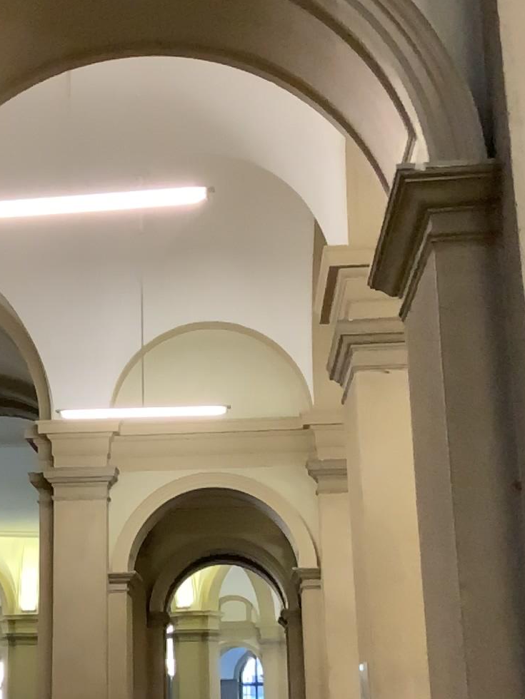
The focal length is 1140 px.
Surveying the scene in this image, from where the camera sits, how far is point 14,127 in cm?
425

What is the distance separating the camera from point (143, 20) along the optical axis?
12.8ft

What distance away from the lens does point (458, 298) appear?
330 cm

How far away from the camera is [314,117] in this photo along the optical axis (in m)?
4.08

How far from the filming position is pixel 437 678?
121 inches

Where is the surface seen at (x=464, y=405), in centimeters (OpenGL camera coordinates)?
(56, -16, -321)

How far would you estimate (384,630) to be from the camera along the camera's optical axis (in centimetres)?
384

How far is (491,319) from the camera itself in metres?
3.15

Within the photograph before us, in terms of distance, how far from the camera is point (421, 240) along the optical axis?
3273 mm

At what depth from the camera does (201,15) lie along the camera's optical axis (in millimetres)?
3837
